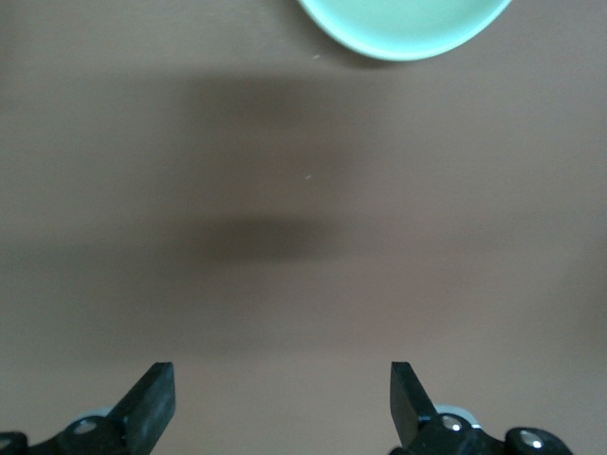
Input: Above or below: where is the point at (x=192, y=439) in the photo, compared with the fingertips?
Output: In the photo, the point at (x=192, y=439) is below the fingertips.
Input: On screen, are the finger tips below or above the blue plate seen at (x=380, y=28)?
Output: In the frame, the finger tips are below the blue plate seen at (x=380, y=28).
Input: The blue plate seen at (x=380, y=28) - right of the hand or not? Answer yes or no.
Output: yes
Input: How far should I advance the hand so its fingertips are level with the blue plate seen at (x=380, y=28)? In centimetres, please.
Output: 7.3 cm ahead.
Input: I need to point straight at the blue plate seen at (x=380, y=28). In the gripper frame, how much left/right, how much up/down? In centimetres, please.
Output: Go 5.5 cm to the right and 18.0 cm up.
